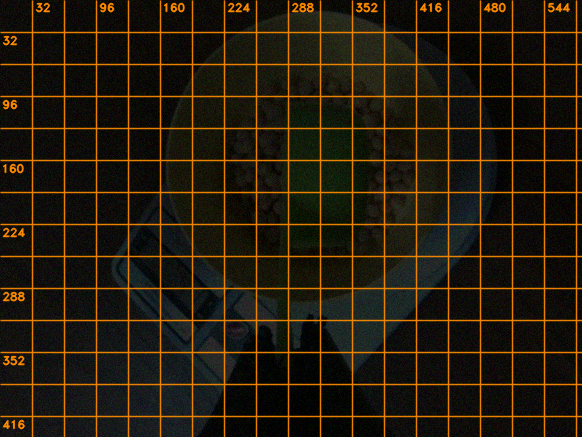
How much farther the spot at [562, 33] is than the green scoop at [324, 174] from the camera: 0.11 m.
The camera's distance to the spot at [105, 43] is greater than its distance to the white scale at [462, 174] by 0.09 m.
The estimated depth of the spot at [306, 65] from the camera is 0.21 m.
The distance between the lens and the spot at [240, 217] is 0.22 m.
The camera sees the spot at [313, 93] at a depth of 0.21 m.
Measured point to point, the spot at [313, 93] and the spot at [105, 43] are 0.17 m apart.
